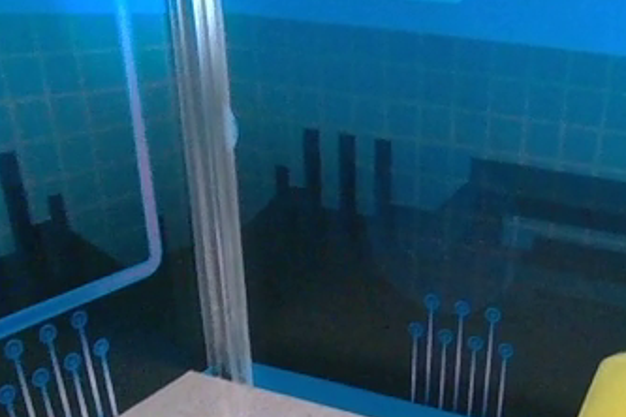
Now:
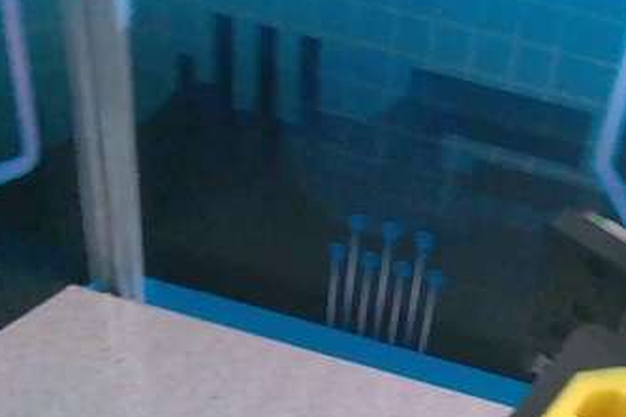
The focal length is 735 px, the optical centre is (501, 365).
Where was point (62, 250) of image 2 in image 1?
[184, 341]
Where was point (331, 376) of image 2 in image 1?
out of view
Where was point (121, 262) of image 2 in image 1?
[232, 349]
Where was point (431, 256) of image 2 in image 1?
[500, 330]
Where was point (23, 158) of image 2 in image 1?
[148, 262]
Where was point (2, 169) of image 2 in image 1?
[131, 272]
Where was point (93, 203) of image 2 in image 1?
[208, 298]
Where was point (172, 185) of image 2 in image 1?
[273, 278]
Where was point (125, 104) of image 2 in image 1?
[233, 211]
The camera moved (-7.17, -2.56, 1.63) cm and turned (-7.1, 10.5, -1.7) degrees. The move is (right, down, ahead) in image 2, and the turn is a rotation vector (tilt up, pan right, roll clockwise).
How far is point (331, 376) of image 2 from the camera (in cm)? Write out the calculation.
In image 1: out of view, so can't triangulate
Depth by eye ~ 74.8 cm
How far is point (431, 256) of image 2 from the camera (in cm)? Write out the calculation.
In image 1: (500, 330)
Lens distortion: small
Without the rotation = (500, 330) rotated by (7.1, -10.5, 1.7) degrees = (365, 234)
Shift in x = 365 - 431 = -66 px
Pixels from centre = 365 - 501 = -136 px
Depth = (focal length * move right - pixels from centre * move ahead) / shift = (735 * (-7.17) - (-136) * 1.63) / (-66) = (-5269.95 - (-221.68)) / (-66) = -5048.27 / (-66) = 76.5 cm
